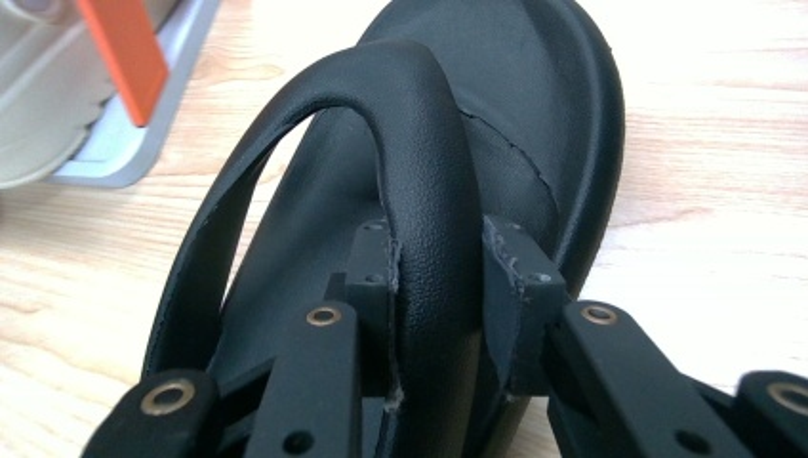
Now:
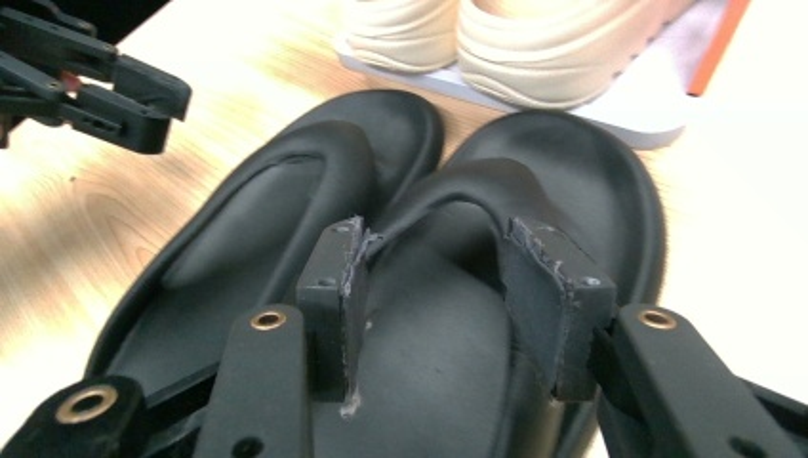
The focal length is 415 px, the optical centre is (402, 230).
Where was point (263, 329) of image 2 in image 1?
on the gripper
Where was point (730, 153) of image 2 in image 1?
[184, 169]
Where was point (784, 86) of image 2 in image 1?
[226, 91]
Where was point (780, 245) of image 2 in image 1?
hidden
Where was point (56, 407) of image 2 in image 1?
on the gripper
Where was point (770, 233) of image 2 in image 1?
hidden
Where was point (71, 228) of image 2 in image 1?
out of view
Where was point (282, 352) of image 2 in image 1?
on the gripper
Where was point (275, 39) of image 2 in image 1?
out of view
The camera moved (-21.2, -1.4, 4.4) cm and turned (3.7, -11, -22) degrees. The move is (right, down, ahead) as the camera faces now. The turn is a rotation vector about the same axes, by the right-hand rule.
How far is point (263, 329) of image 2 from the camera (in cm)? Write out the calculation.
In image 1: it moves with the camera, so can't triangulate
Depth by eye ~ 6.9 cm
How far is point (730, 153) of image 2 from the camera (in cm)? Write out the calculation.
In image 1: (184, 169)
Lens distortion: small
With the camera's turn undone = (184, 169) rotated by (-3.7, 11, 22) degrees = (307, 142)
Disparity in x = 307 - 730 = -423 px
Pixels from centre = 307 - 402 = -95 px
Depth = (focal length * move right - pixels from centre * move ahead) / disparity = (415 * (-21.2) - (-95) * 4.4) / (-423) = (-8798 - (-418)) / (-423) = -8380 / (-423) = 19.8 cm
